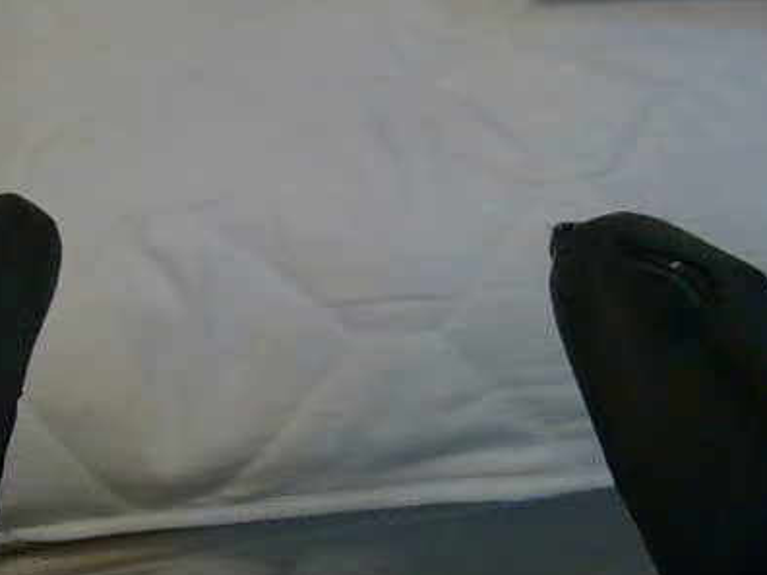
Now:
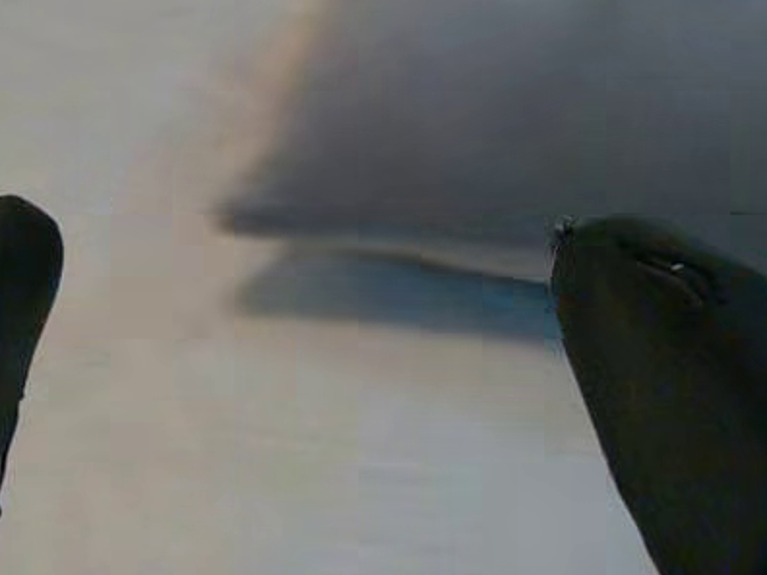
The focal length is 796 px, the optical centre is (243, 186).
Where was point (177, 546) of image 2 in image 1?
[580, 102]
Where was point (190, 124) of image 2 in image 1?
out of view
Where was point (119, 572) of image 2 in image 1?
[552, 116]
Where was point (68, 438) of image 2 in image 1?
[474, 74]
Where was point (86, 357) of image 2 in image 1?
[455, 42]
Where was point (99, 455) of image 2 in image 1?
[501, 77]
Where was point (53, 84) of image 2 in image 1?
out of view
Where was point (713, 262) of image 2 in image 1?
on the gripper
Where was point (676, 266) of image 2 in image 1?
on the gripper
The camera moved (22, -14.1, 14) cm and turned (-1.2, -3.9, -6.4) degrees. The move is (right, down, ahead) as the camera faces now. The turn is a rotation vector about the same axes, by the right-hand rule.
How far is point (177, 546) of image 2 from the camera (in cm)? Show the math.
Match in image 1: (580, 102)
Lens distortion: small
Without the rotation = (580, 102) rotated by (1.2, 3.9, 6.4) degrees = (655, 125)
Shift in x = 655 − 177 = 478 px
Pixels from centre = 655 − 243 = 412 px
Depth = (focal length × move right − pixels from centre × move ahead) / shift = (796 × 22 − 412 × 14) / 478 = (17512 − 5768) / 478 = 11744 / 478 = 24.6 cm
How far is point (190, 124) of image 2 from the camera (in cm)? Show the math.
Match in image 1: out of view, so can't triangulate
Estimated depth ≈ 41.1 cm
